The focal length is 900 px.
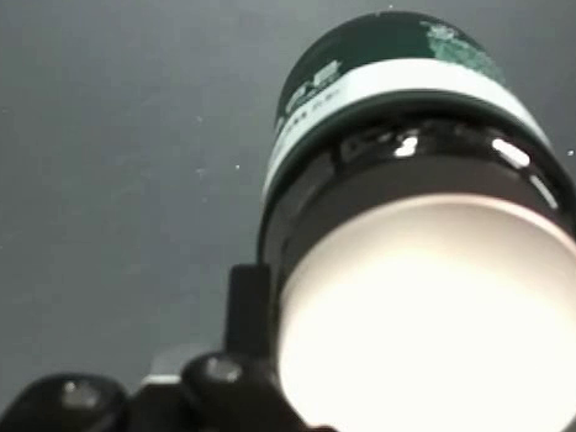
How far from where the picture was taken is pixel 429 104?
177 mm

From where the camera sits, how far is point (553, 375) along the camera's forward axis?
154 mm

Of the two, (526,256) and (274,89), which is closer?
(526,256)

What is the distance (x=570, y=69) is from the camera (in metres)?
0.399

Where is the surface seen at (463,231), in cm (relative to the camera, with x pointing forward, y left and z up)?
(14.7, -2.8, -0.3)

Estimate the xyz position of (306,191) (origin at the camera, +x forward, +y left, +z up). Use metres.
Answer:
(0.171, -0.003, 0.005)

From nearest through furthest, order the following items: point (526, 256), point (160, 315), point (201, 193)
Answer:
point (526, 256)
point (201, 193)
point (160, 315)

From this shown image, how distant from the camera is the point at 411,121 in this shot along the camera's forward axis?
0.175m

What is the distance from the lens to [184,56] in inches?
15.89

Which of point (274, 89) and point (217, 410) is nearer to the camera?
point (217, 410)

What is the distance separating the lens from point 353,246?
149 mm

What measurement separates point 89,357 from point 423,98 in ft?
1.201

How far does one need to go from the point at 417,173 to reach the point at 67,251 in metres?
0.336

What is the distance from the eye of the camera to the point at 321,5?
15.28 inches

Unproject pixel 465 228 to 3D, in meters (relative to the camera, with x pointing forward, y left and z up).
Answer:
(0.147, -0.029, -0.002)

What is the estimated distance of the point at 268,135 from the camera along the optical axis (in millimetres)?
424

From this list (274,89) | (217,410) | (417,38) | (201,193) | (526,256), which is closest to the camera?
(217,410)

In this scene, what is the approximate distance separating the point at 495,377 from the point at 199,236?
309 millimetres

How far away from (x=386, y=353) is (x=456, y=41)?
0.317 feet

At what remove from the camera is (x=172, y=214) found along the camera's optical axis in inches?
17.64

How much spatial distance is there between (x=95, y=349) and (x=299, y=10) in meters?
0.225

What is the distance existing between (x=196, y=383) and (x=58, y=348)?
0.399 meters
